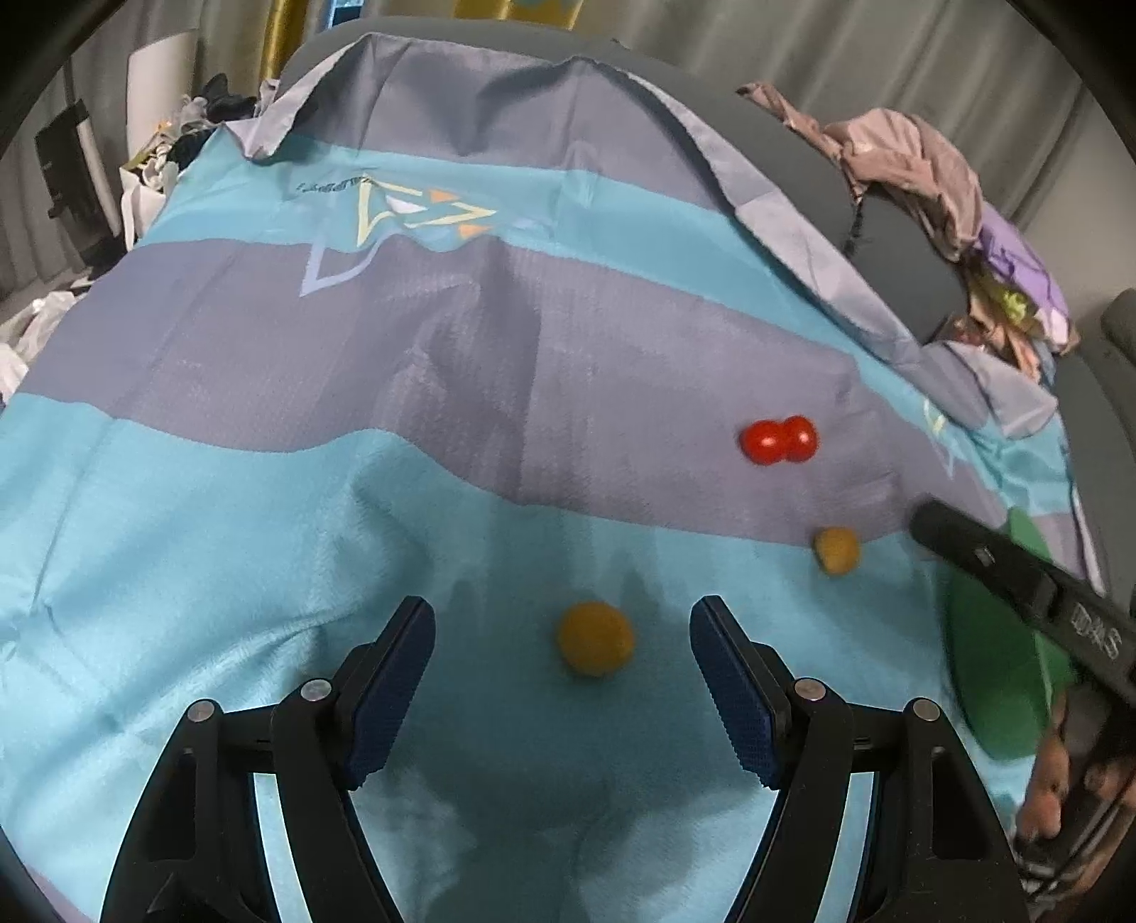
When the dark red tomato at (802,444) is pulled away from the yellow-green fruit at (593,636), which side of the dark red tomato at (802,444) goes last, left or right? -> left
Sweeping upward from the bottom border of the picture, would the yellow-green fruit at (593,636) be reached before the dark red tomato at (802,444)? -> yes
Suppose we store range-from-camera for the dark red tomato at (802,444) and the yellow-green fruit at (593,636). Which gets the maximum of the two ranges, the dark red tomato at (802,444) or the yellow-green fruit at (593,636)? -> the dark red tomato
In a depth map from this camera where larger values mean farther, would the yellow-green fruit at (593,636) have a smaller value than the dark red tomato at (802,444)? -> yes
If this picture were rotated 90 degrees clockwise, which of the yellow-green fruit at (593,636) or the dark red tomato at (802,444) would be further left? -> the yellow-green fruit
To place a cup beside the dark red tomato at (802,444) on the side away from the yellow-green fruit at (593,636), should it go left or right of the dark red tomato at (802,444) in the image? -> right
